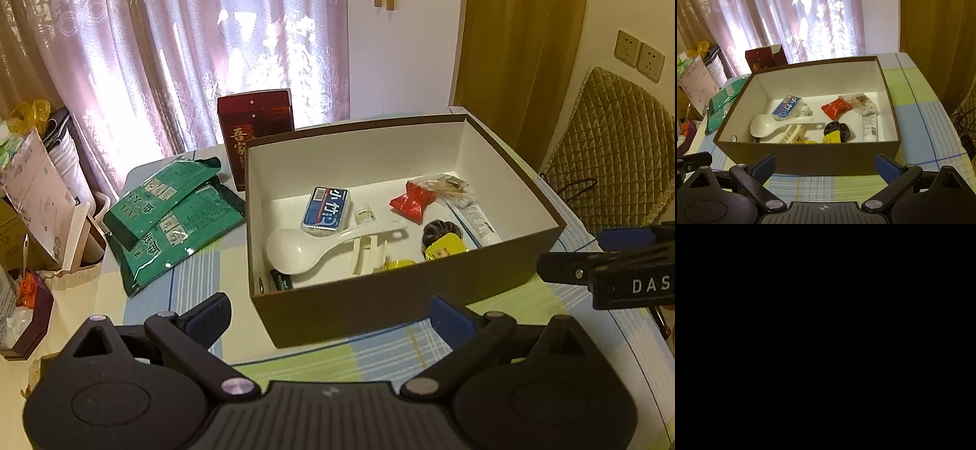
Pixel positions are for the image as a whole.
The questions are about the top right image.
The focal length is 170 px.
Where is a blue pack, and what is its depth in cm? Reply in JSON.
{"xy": [787, 107], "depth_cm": 43.6}
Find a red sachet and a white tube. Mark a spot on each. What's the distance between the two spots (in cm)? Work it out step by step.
Red sachet: pixel (838, 107), depth ≈ 41.4 cm
White tube: pixel (869, 124), depth ≈ 36.4 cm
Offset across the image ≈ 7.6 cm
Depth offset = 41.4 − 36.4 = 5.0 cm
Straight-line distance = √(offset across the image² + depth offset²) = √(7.6² + 5.0²) = 9.1 cm
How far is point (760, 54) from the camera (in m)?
0.435
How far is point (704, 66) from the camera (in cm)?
112.4
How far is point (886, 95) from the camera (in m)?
0.306
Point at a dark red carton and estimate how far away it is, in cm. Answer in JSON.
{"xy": [765, 56], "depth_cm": 43.7}
